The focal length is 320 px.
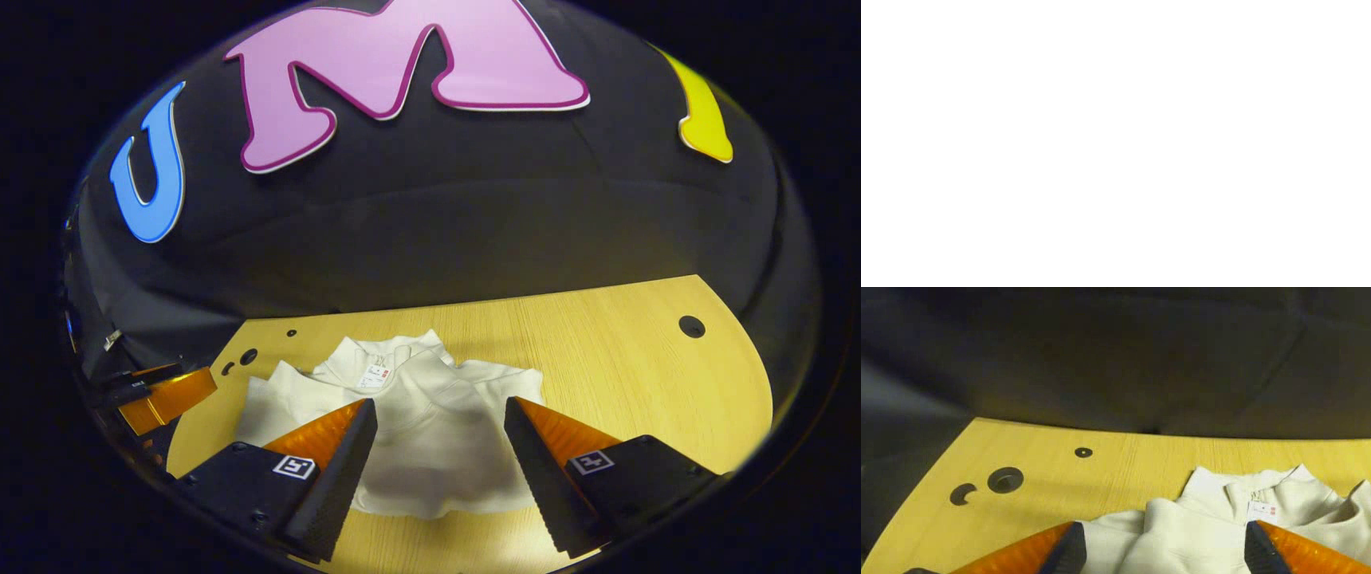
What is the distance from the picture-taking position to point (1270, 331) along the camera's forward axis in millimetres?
254

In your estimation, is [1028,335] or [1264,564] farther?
[1028,335]

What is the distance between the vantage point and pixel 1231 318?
9.90 inches

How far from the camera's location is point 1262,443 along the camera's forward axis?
411 millimetres

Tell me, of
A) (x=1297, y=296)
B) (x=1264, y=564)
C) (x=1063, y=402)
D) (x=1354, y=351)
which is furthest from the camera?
(x=1063, y=402)

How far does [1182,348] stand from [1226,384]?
2.94 inches

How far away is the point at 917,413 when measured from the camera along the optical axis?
0.464 metres

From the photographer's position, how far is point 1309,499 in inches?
12.06

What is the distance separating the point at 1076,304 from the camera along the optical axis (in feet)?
0.880

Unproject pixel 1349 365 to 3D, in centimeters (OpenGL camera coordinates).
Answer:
(25.5, 7.5, -26.2)

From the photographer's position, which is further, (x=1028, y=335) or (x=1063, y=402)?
(x=1063, y=402)

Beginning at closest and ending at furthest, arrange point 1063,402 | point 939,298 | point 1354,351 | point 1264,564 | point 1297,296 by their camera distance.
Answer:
point 1264,564
point 1297,296
point 1354,351
point 939,298
point 1063,402

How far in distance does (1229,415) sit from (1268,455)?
0.095 meters

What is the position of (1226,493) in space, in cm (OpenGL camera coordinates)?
(12.6, -8.7, -34.3)

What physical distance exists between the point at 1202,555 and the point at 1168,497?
104 mm

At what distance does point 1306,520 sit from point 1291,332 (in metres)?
0.235

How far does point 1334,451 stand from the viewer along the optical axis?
1.223 ft

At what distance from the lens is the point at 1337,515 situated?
281mm

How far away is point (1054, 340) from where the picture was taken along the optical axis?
1.023ft

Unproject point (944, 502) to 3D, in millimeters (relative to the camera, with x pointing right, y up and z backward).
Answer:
(-228, -112, -358)

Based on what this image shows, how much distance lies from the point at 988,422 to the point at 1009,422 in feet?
0.131

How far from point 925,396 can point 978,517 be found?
251 mm

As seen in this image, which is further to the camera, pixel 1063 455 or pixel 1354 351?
pixel 1063 455
